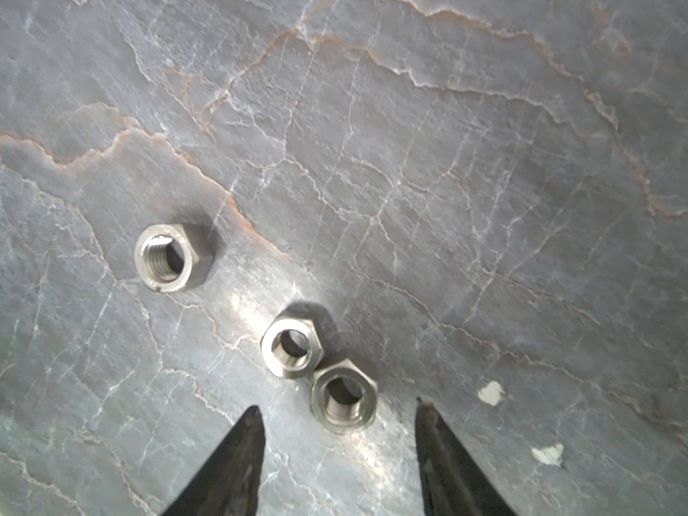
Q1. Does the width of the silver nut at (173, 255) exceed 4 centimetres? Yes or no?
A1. No

